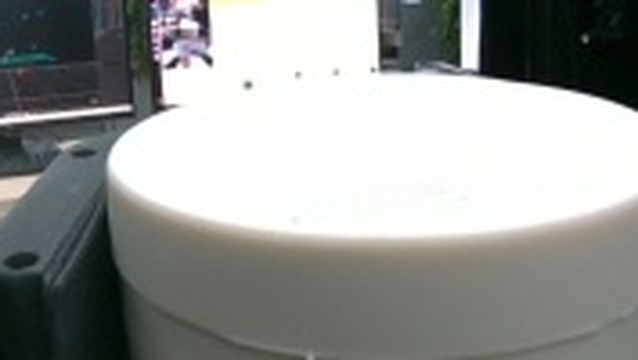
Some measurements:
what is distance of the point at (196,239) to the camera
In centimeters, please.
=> The camera is 6.2 cm from the point at (196,239).
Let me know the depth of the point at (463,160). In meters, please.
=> Estimated at 0.073 m.
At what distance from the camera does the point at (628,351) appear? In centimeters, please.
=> The point at (628,351) sits about 6.8 cm away.
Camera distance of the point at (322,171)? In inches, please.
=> 2.8 in, roughly.
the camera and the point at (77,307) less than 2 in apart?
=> no
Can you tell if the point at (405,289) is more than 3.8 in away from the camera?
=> no
